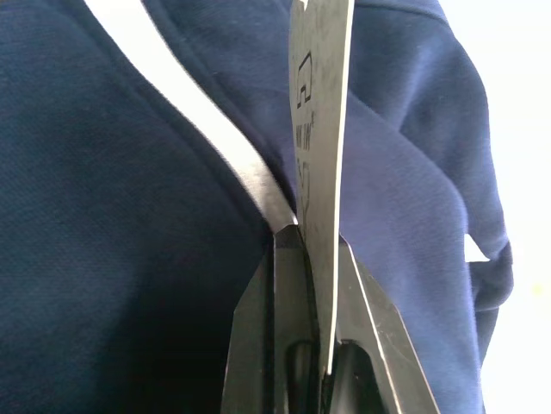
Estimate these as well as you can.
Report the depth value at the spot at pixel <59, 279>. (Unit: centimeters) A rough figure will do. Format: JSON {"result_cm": 8}
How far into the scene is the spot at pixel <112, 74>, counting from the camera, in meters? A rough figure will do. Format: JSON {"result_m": 0.09}
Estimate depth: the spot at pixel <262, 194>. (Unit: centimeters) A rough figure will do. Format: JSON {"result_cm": 10}
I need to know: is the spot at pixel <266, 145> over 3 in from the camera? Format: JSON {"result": true}
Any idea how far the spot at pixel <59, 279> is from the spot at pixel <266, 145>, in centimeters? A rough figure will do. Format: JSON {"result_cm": 7}
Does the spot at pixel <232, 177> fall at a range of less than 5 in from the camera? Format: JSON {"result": true}
